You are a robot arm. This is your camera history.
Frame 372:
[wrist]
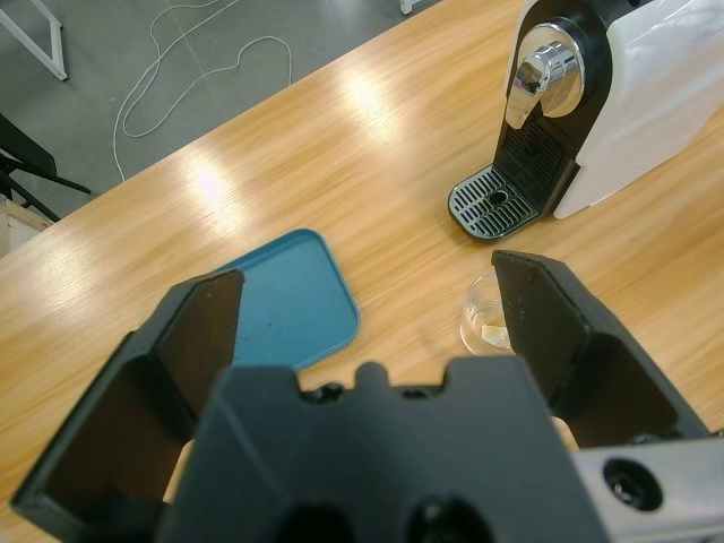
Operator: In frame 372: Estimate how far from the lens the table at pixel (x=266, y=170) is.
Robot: It's about 488 millimeters away.
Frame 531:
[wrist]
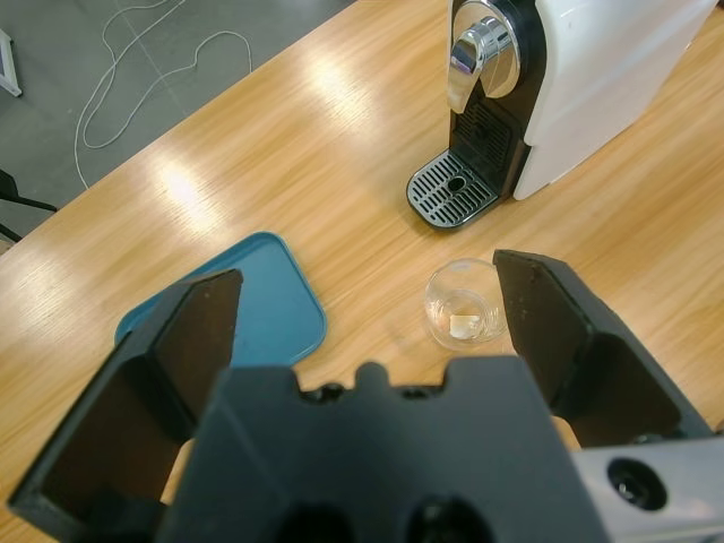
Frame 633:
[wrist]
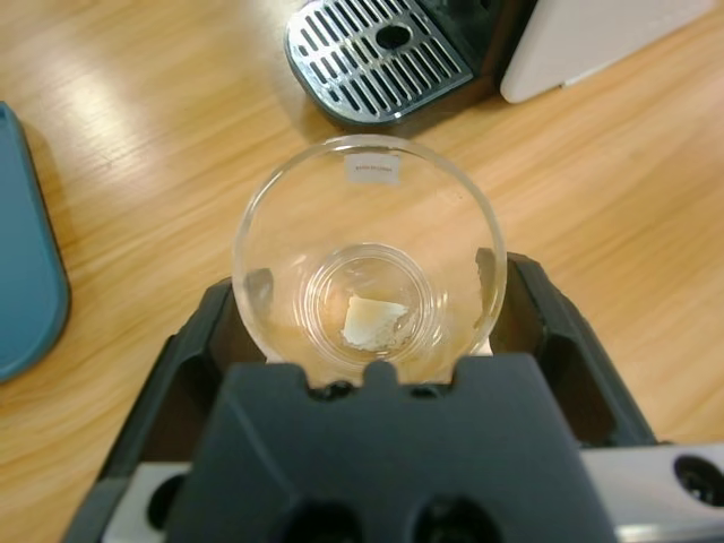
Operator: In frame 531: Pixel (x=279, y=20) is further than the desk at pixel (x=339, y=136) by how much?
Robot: Pixel (x=279, y=20) sits 1206 millimeters further back.
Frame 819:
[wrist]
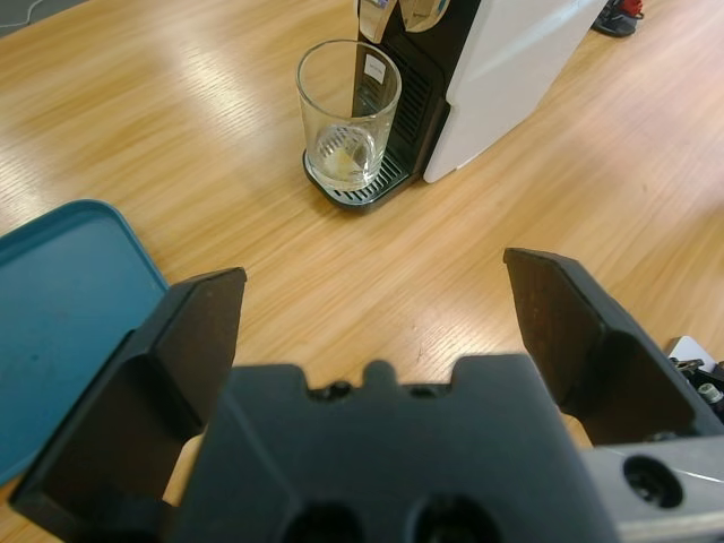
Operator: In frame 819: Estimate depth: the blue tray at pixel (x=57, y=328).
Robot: Roughly 250 millimeters from the viewpoint.
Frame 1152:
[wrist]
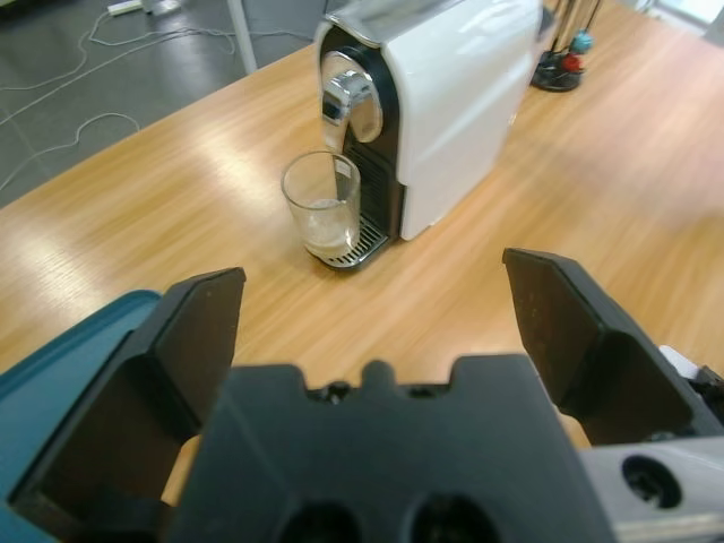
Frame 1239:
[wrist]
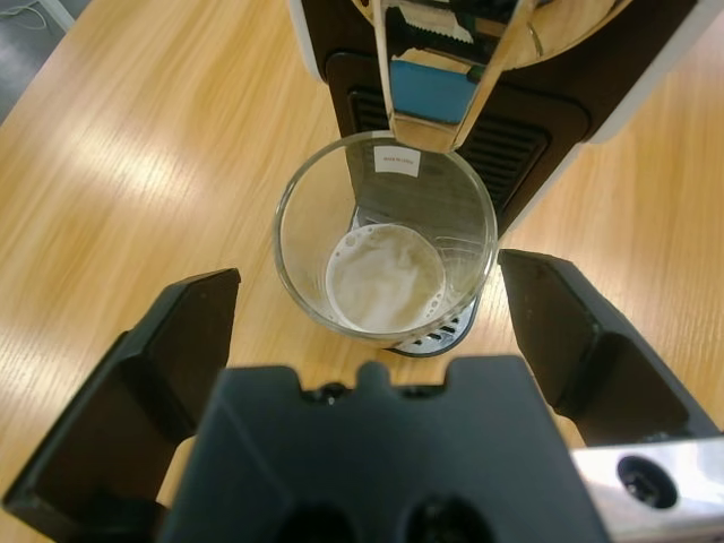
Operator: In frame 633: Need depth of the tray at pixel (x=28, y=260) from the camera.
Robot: Depth: 167 millimeters.
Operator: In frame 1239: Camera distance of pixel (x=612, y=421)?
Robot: That's 74 millimeters.
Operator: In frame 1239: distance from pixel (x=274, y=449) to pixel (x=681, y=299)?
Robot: Best guess: 258 millimeters.
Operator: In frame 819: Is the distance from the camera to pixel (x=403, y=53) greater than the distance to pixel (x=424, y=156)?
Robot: No
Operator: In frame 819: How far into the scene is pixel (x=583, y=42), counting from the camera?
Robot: Roughly 457 millimeters.
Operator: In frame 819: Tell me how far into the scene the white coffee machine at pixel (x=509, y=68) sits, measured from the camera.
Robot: Roughly 247 millimeters from the viewpoint.
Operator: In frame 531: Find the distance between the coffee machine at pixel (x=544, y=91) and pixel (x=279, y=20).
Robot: Around 1960 millimeters, point to point.
